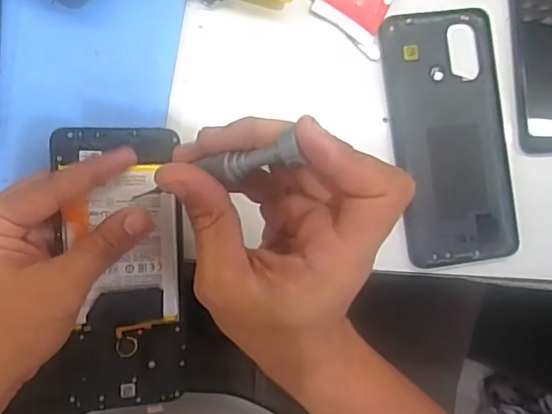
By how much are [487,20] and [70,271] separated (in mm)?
324

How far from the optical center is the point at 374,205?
230mm

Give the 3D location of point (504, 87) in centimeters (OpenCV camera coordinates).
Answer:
(15.5, -8.1, 40.3)

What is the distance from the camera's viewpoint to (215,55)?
367mm

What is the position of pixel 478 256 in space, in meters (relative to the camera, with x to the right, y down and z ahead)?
(0.137, 0.035, 0.389)

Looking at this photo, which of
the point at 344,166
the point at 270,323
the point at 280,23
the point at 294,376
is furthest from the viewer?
the point at 280,23

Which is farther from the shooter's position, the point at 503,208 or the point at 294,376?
the point at 503,208

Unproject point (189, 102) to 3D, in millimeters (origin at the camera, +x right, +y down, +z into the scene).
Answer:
(-57, -67, 360)

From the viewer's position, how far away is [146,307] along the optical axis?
31.9 centimetres

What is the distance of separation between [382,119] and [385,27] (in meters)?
0.06

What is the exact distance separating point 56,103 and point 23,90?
20 mm

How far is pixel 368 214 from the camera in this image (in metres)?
0.23

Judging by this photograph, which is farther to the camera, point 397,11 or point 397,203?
point 397,11

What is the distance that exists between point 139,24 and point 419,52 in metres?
0.19

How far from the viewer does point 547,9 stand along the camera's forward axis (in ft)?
1.34

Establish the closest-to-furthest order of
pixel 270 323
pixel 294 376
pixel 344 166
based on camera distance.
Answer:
1. pixel 344 166
2. pixel 270 323
3. pixel 294 376

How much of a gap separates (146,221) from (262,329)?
9.3 cm

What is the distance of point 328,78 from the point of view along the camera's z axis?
0.39 m

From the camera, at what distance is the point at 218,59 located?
368 mm

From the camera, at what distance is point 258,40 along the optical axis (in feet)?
1.23

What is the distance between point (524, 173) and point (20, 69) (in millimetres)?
336

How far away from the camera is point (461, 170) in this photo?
39.3 cm

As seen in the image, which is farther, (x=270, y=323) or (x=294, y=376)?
(x=294, y=376)
